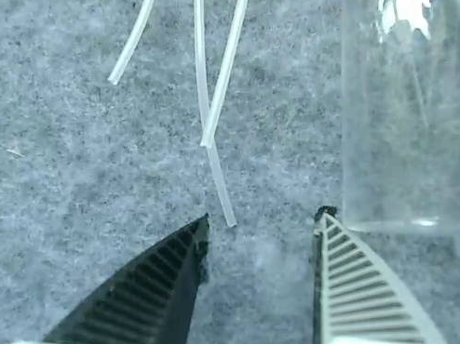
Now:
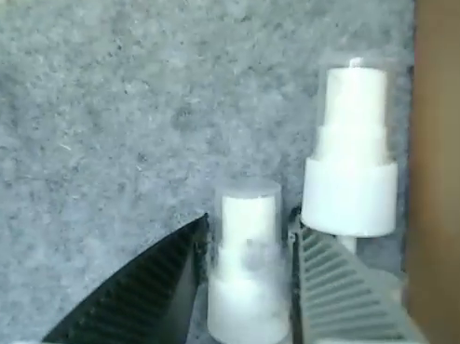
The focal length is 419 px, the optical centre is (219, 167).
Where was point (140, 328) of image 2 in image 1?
on the gripper
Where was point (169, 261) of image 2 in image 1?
on the gripper
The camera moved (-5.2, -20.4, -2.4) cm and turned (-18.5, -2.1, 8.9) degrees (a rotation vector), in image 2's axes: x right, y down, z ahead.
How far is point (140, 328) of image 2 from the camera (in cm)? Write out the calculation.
Same point in image 1: it moves with the camera, so can't triangulate
Depth by eye ≈ 9.0 cm
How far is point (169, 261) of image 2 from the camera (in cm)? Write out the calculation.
Same point in image 1: it moves with the camera, so can't triangulate
Depth by eye ≈ 11.1 cm
